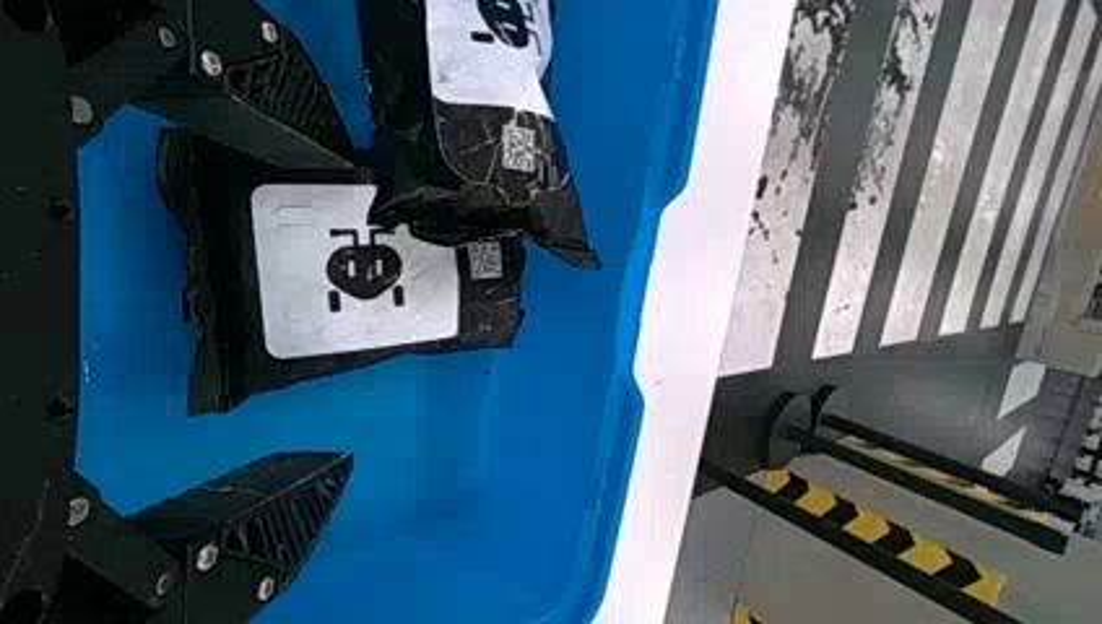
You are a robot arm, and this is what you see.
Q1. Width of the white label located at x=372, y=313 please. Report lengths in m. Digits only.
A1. 0.067

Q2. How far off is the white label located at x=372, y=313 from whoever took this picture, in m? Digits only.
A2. 0.201

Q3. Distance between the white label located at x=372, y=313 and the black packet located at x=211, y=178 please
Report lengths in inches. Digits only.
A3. 2.6

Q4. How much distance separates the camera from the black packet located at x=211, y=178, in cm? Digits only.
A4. 17.2

